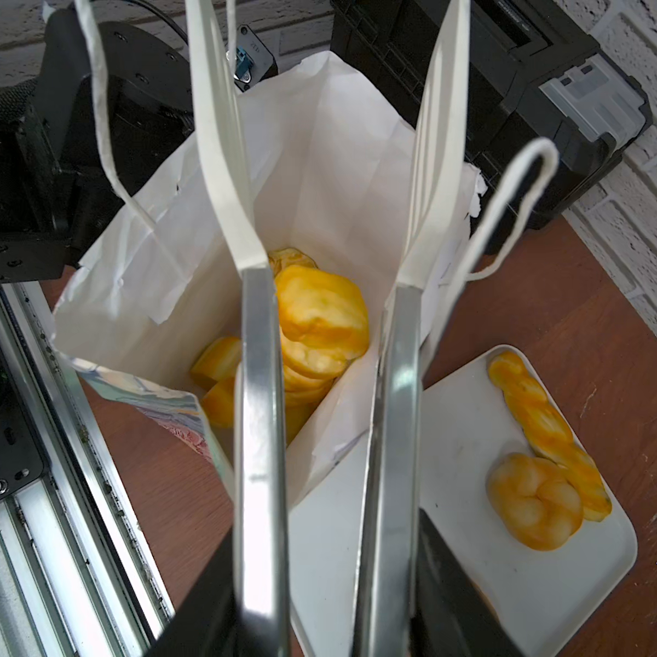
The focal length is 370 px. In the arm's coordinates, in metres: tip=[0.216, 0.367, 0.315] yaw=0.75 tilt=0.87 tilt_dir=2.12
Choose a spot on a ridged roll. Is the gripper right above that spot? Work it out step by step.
Ridged roll: at (320, 319)
Going straight down, the gripper lands at: (336, 532)
Gap right in the picture ≈ 0.014 m, after correcting for the viewing angle (in raw pixels, the point is left of the landing spot)
Gap up in the picture ≈ 0.095 m
Picture right, in the arm's axes = (cos(yaw), sin(yaw)) = (cos(0.75), sin(0.75)) = (0.732, 0.682)
Picture up, in the arm's axes = (-sin(yaw), cos(yaw)) = (-0.682, 0.732)
Move = gap right × picture right + gap up × picture up = 0.014 × (0.732, 0.682) + 0.095 × (-0.682, 0.732) = (-0.055, 0.079) m
New position = tip + move = (0.216, 0.367) + (-0.055, 0.079) = (0.161, 0.446) m
Distance to move = √((-0.055)² + 0.079²) = 0.096 m
Lined up (within 0.02 m)? 0.096 ≥ 0.02, so no
